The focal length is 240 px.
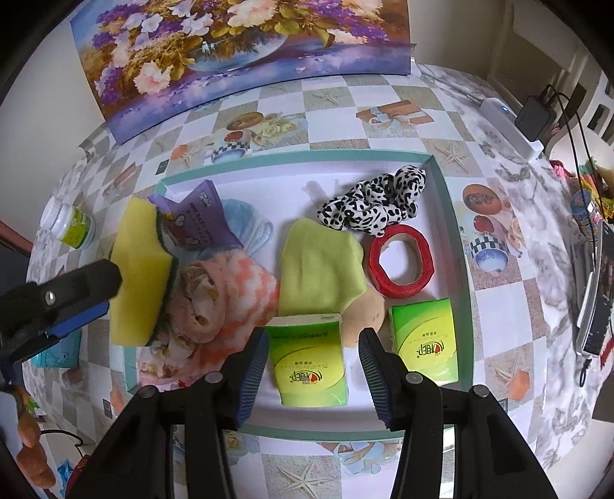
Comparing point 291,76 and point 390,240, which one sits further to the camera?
point 291,76

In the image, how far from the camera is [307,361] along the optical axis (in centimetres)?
13.6

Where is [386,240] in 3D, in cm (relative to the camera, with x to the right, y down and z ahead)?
(5.9, -2.3, 17.6)

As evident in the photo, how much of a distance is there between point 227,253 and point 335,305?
0.082 meters

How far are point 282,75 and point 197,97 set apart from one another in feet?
0.499

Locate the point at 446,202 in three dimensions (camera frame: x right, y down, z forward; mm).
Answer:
(116, -59, 173)

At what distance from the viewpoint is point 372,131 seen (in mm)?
234

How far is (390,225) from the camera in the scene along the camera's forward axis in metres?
0.176

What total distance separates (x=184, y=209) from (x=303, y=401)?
159 millimetres

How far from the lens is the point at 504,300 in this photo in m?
0.163

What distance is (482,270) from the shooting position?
0.574ft

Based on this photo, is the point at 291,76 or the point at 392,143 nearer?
the point at 392,143

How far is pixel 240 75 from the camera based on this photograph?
273mm

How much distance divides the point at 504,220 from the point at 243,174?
28.1cm

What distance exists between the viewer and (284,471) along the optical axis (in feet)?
0.478

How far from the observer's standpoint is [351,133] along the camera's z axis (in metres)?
0.236

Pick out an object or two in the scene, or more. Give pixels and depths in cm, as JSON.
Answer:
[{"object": "teal-rimmed tray", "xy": [449, 214], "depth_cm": 17.0}, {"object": "purple packet", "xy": [200, 222], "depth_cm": 16.2}, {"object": "green cloth", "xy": [318, 264], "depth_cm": 15.7}, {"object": "pale blue cloth", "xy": [250, 227], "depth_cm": 18.3}, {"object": "red tape roll", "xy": [399, 284], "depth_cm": 17.9}, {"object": "pink-and-white towel", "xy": [238, 291], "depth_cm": 14.5}]
